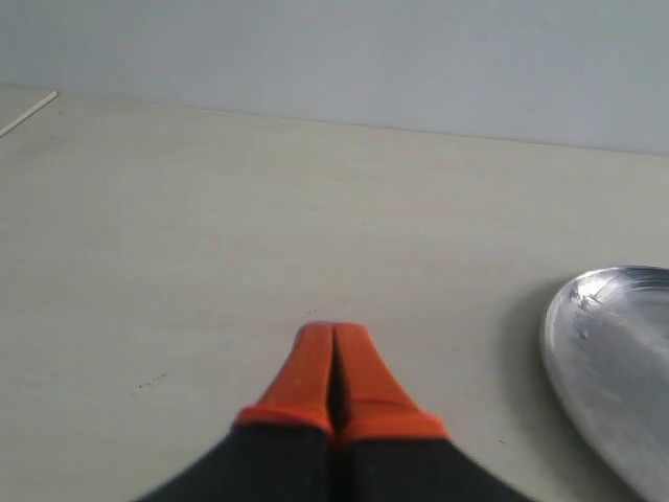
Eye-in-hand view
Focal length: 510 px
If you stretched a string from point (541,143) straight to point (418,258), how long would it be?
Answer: 33.2 centimeters
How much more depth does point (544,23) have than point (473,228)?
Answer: 9.8 centimeters
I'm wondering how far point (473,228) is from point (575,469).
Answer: 23.7 centimeters
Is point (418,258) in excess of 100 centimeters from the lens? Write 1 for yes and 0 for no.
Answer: 0
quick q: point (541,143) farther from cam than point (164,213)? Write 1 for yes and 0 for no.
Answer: 1
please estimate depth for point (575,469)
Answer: 29.1 centimeters
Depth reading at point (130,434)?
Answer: 28.5 centimeters
